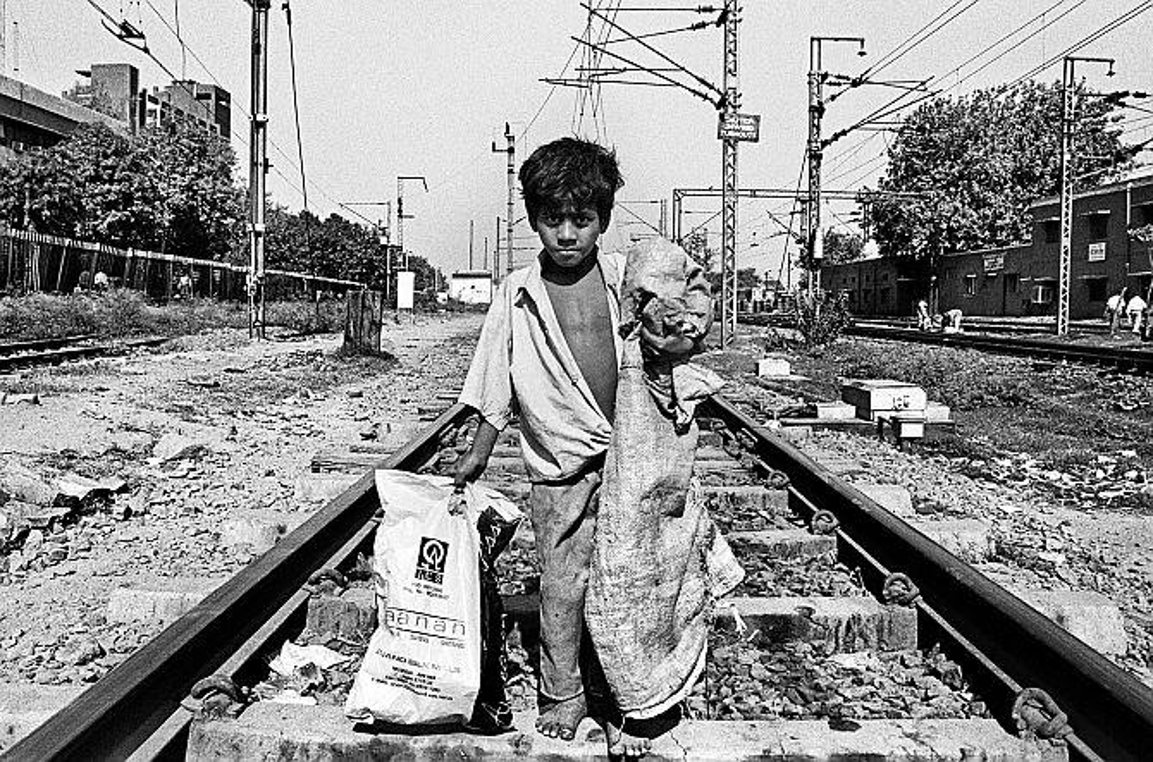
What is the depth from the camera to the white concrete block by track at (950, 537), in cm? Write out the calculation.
Edge pixels: (910, 524), (991, 528)
Actual size parallel to the image plane ~ 36.7 cm
Size in pixels = sqrt((991 - 910)**2 + (528 - 524)**2) = 81 px
Focal length ~ 1130 px
Depth = focal length * actual size / size in pixels = 1130 * 36.7 / 81 = 512.0 cm
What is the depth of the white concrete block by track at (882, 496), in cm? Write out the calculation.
Edge pixels: (858, 483), (912, 516)
Actual size parallel to the image plane ~ 33.1 cm
Size in pixels = sqrt((912 - 858)**2 + (516 - 483)**2) = 63 px
Depth = focal length * actual size / size in pixels = 1130 * 33.1 / 63 = 593.7 cm
